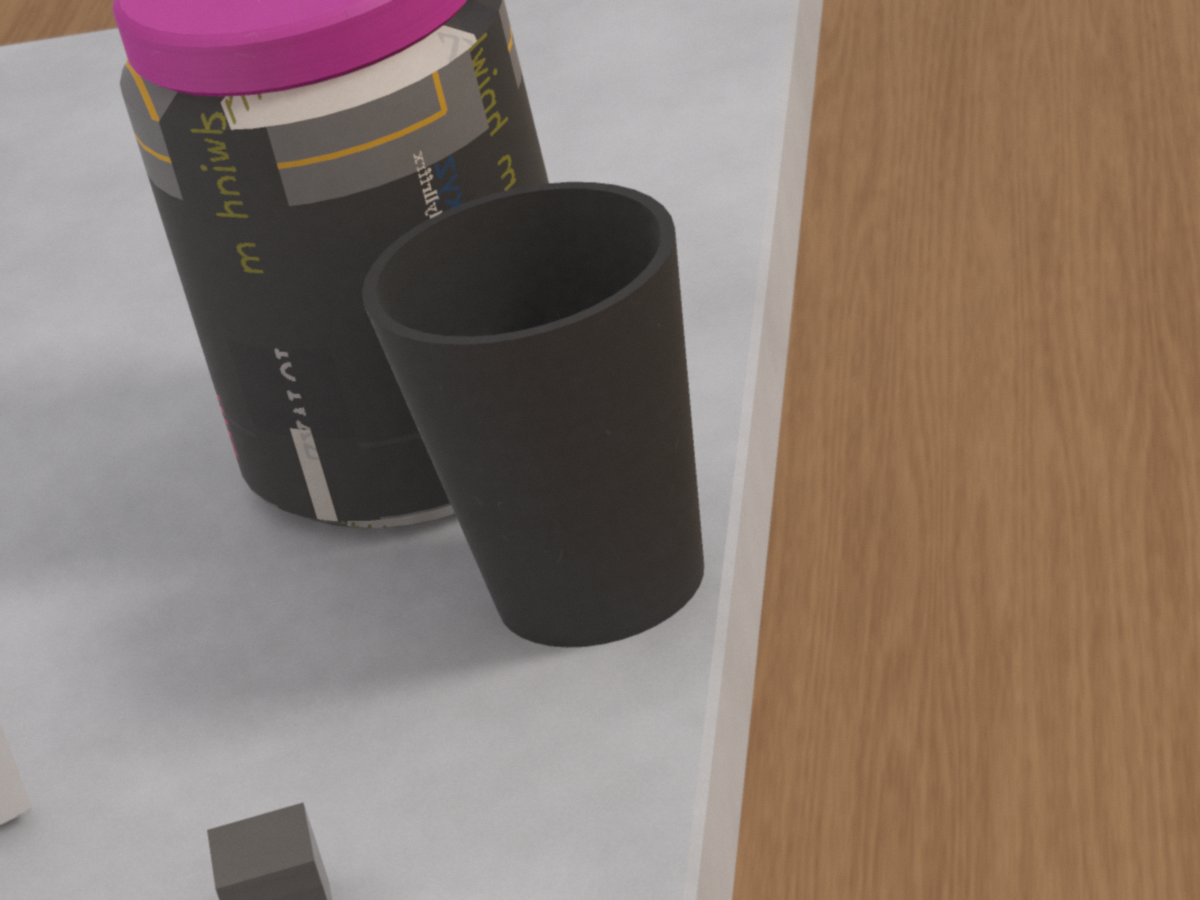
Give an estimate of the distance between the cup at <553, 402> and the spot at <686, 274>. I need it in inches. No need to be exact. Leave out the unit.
7

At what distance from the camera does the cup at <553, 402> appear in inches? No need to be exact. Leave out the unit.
27

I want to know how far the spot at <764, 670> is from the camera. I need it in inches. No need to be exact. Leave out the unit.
79

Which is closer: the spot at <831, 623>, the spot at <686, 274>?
spot at <686, 274>

